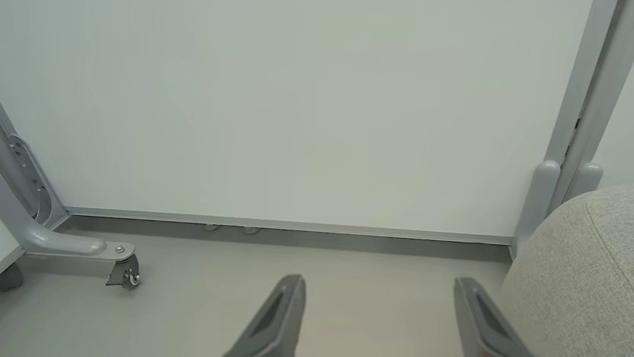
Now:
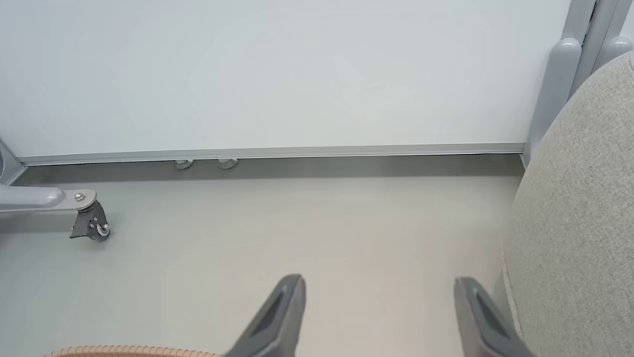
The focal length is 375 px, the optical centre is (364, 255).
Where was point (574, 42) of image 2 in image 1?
[555, 164]
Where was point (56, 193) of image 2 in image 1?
[99, 243]
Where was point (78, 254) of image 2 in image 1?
[108, 300]
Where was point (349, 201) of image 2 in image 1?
[357, 273]
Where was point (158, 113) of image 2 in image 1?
[201, 185]
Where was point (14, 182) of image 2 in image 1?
[57, 228]
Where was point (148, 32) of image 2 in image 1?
[206, 123]
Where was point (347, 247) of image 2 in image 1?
[353, 316]
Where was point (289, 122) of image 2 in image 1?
[313, 203]
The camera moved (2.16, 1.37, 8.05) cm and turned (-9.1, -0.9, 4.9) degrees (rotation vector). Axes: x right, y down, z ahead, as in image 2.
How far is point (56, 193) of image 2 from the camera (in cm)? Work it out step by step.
Same point in image 1: (99, 243)
Lens distortion: too large to triangulate
Depth ≈ 59.7 cm
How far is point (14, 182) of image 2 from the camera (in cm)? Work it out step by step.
Same point in image 1: (57, 228)
Lens distortion: too large to triangulate
Depth ≈ 70.1 cm
